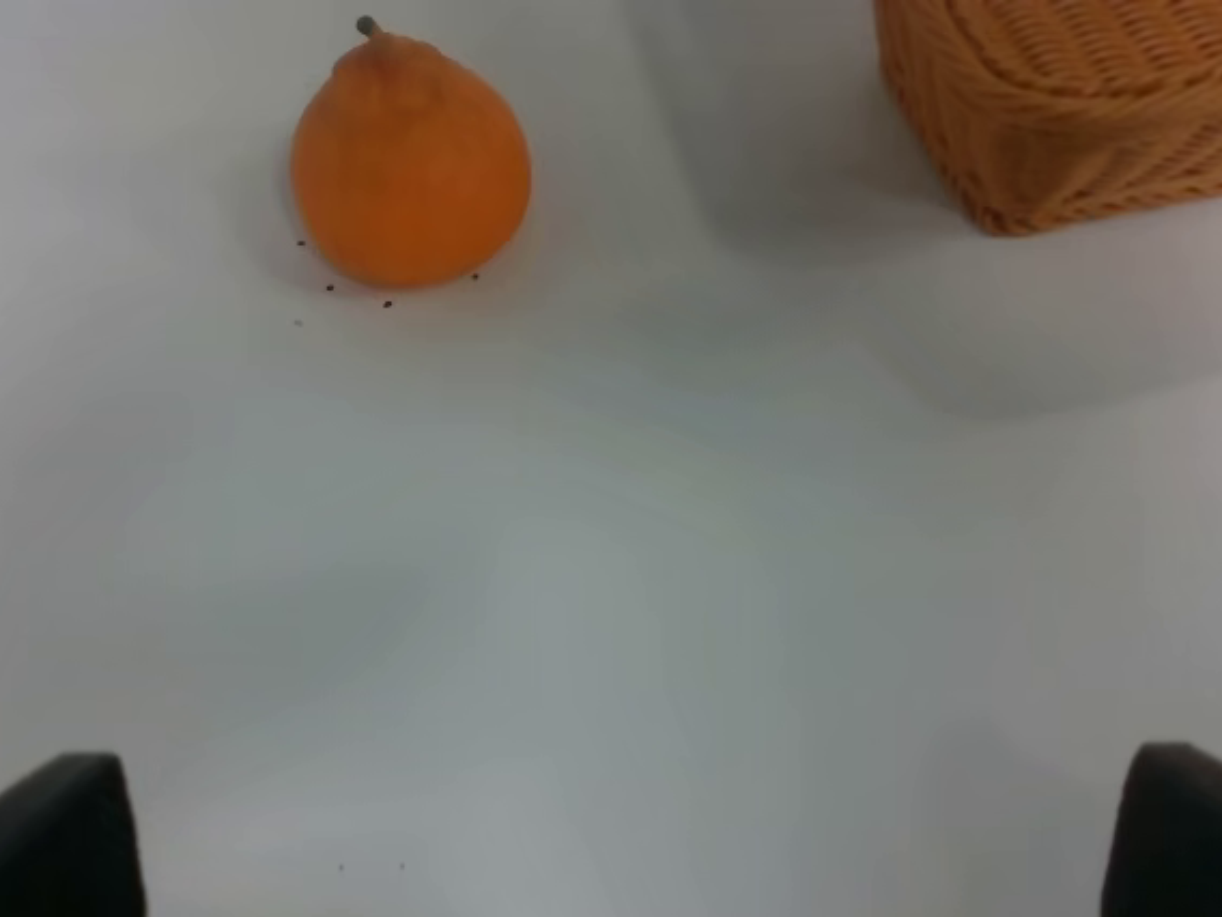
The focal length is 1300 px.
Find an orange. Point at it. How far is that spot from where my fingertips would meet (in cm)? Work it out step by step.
Where the fingertips would meet: pixel (626, 842), depth ≈ 12.4 cm
Orange: pixel (409, 164), depth ≈ 42.4 cm
Ahead = object depth - fingertip depth = 42.4 - 12.4 = 30.0 cm
Right of the fingertips ≈ -6.2 cm
Down from the fingertips ≈ -14.7 cm
Straight-line distance = √(ahead² + right² + down²) = √(30.0² + (-6.2)² + (-14.7)²) = 34.0 cm
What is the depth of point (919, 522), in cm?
41.0
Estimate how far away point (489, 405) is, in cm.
44.5
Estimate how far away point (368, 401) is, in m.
0.448
